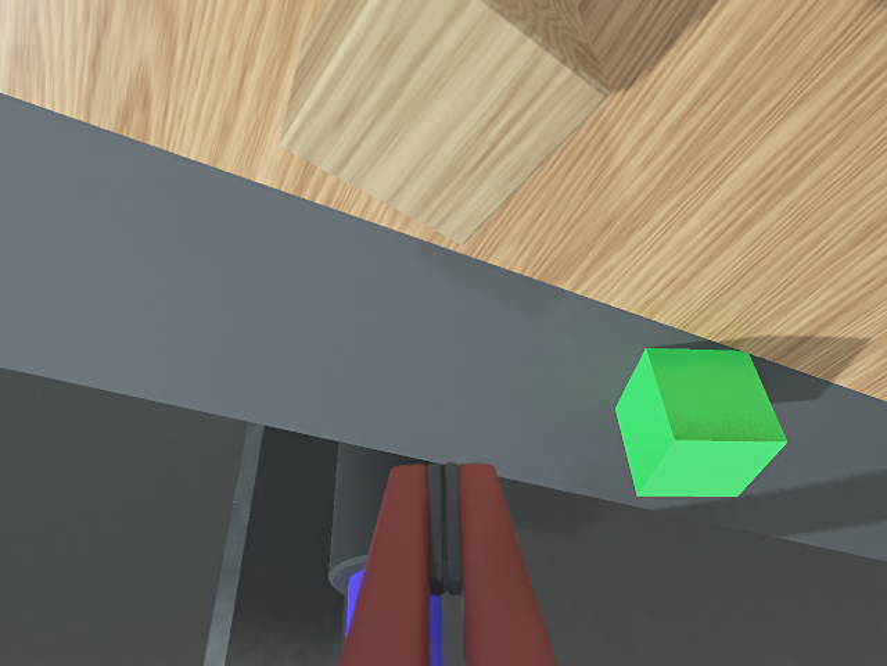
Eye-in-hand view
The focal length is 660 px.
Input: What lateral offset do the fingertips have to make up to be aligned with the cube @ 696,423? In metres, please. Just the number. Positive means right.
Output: 0.108
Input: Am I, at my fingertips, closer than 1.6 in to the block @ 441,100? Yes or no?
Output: No.
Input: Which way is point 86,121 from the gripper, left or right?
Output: left
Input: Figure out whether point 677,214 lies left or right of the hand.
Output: right
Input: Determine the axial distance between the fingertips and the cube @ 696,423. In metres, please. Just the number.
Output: 0.089
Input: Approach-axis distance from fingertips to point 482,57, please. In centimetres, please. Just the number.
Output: 6.8
